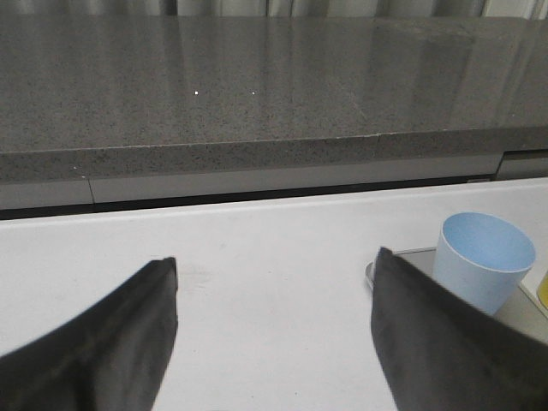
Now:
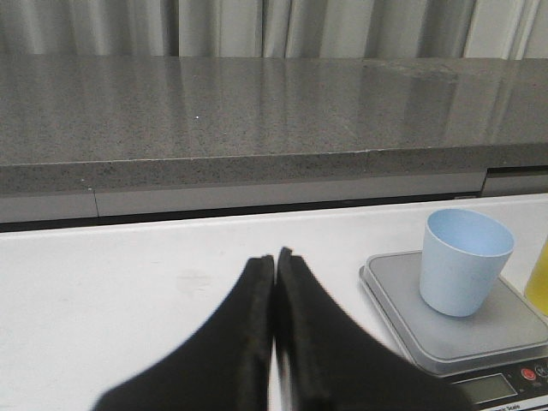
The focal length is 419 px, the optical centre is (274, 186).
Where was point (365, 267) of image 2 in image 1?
[372, 264]
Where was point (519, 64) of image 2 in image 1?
[541, 25]
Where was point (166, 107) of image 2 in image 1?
[163, 80]
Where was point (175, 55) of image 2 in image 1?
[174, 14]
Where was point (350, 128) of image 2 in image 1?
[360, 106]
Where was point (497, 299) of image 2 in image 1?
[510, 306]
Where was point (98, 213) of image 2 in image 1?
[93, 200]
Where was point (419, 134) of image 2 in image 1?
[434, 114]
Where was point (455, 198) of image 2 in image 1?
[469, 181]
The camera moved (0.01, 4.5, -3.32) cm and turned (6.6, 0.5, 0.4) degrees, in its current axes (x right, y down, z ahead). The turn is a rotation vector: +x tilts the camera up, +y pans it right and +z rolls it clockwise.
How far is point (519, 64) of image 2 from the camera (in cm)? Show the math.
Same point in image 1: (541, 25)
Lens distortion: small
With the camera's turn undone = (541, 25) rotated by (-6.6, -0.5, -0.4) degrees = (525, 77)
Parallax in y = 77 - 64 = 13 px
Pixels from centre = 77 - 186 = -109 px
Depth = (focal length * move down - pixels from centre * move ahead) / parallax = (419 * 4.5 - (-109) * (-3.32)) / 13 = (1885.5 - 361.88) / 13 = 1523.62 / 13 = 117.2 cm
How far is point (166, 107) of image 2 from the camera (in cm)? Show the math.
Same point in image 1: (163, 80)
Lens distortion: small
With the camera's turn undone = (163, 80) rotated by (-6.6, -0.5, -0.4) degrees = (161, 131)
Parallax in y = 131 - 107 = 24 px
Pixels from centre = 131 - 186 = -55 px
Depth = (focal length * move down - pixels from centre * move ahead) / parallax = (419 * 4.5 - (-55) * (-3.32)) / 24 = (1885.5 - 182.6) / 24 = 1702.9 / 24 = 71.0 cm
